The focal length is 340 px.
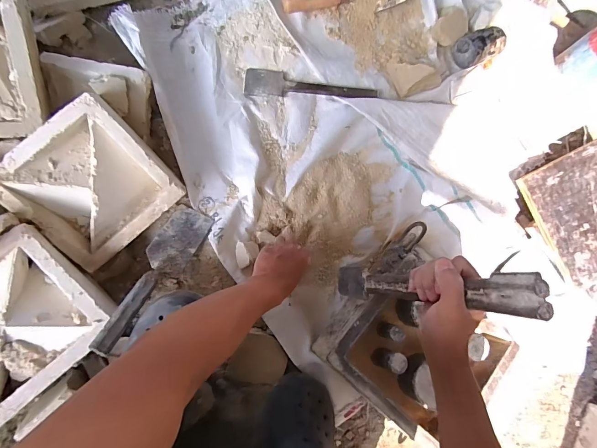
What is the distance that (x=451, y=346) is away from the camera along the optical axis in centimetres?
34.2

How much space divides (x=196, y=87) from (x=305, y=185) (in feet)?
0.924

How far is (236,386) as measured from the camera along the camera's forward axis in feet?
1.900

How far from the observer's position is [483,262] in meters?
0.697

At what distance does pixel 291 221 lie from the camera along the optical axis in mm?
641

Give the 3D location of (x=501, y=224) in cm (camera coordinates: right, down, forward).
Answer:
(41.0, 0.1, 68.4)

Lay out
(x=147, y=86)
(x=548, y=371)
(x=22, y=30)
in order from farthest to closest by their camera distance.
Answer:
(x=548, y=371), (x=147, y=86), (x=22, y=30)

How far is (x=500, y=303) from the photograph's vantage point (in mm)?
298

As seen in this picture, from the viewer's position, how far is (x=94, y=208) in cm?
52.6

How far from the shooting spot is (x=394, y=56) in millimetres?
725

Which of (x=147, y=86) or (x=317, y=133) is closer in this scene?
(x=147, y=86)

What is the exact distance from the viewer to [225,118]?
2.151ft

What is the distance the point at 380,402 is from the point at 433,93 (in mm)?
618

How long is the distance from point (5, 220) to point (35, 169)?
0.082 m

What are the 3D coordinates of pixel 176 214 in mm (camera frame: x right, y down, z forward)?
(-217, -17, 604)

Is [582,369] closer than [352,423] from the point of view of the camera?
No

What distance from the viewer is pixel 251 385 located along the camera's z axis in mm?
589

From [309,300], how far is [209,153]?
33.6 centimetres

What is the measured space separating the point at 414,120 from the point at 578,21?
507 millimetres

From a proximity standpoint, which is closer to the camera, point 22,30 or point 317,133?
point 22,30

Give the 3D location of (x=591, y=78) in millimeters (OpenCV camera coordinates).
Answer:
(592, -293, 686)

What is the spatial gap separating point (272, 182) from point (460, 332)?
1.383ft

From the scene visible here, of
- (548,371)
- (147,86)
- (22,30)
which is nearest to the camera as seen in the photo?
(22,30)
